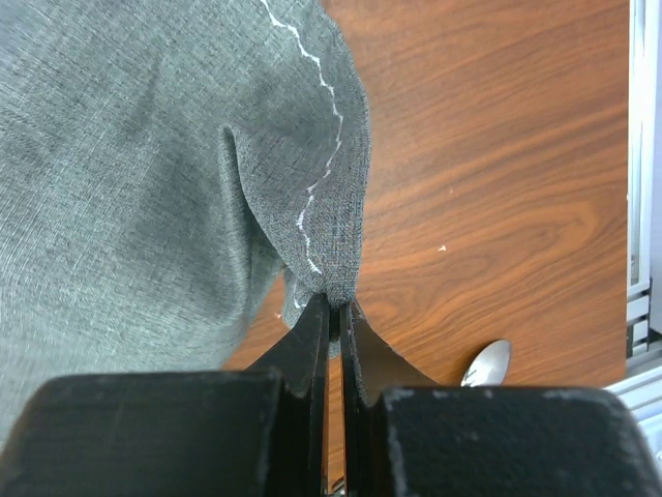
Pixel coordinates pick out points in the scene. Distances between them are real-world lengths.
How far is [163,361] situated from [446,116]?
9.77 inches

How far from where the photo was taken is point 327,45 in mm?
224

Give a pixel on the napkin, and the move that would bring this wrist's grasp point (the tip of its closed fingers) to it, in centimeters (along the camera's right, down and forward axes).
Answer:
[134, 155], offset (-12.0, -7.7, 9.0)

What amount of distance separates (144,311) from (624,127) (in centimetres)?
35.1

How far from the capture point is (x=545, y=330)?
1.141ft

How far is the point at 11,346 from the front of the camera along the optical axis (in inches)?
10.16

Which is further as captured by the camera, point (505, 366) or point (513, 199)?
point (505, 366)

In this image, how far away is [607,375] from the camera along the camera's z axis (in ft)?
1.268

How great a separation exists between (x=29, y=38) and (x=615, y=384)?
1.711 feet

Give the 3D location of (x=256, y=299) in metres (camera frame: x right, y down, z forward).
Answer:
(-0.057, 0.031, 0.281)

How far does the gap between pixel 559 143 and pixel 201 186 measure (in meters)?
0.242

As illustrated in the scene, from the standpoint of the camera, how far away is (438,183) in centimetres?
27.5

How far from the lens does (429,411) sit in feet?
0.106

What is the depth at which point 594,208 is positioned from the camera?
12.08 inches

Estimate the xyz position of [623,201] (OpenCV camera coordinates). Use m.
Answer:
(0.218, -0.041, 0.309)

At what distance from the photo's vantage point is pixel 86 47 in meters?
0.211

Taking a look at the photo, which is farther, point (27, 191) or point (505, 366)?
point (505, 366)

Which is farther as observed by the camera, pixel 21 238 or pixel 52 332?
pixel 52 332
